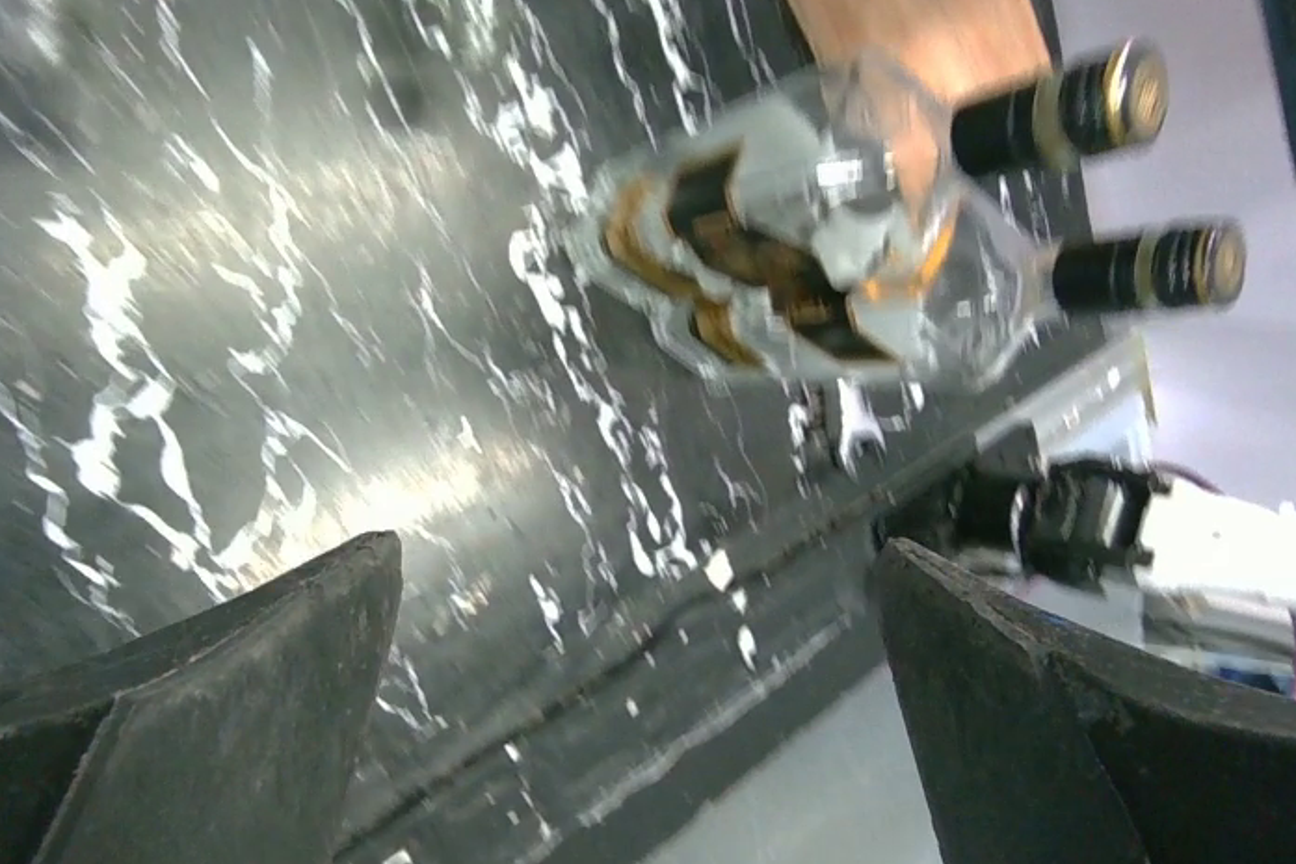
Tell me the width of the wine bottle at (1081, 114) in the real world. Give it in centimetres. Just the number.
=> 2.7
camera to the wine bottle at (1081, 114) distance pls
Give it in centimetres. Just the number.
=> 22.3
